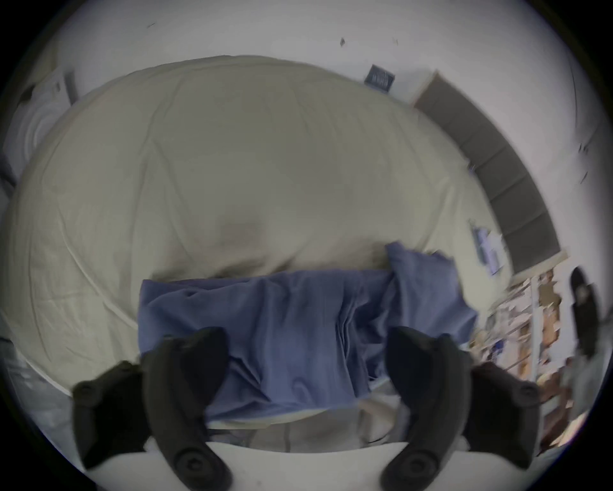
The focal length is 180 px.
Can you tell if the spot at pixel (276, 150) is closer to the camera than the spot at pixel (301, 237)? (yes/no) No.
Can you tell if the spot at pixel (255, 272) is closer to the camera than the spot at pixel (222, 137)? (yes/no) Yes.
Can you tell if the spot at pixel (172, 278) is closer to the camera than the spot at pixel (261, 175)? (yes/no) Yes.
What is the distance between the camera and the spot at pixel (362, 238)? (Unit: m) The depth is 0.293 meters.
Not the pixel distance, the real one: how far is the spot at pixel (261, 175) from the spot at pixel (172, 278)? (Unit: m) Looks like 0.190 meters.
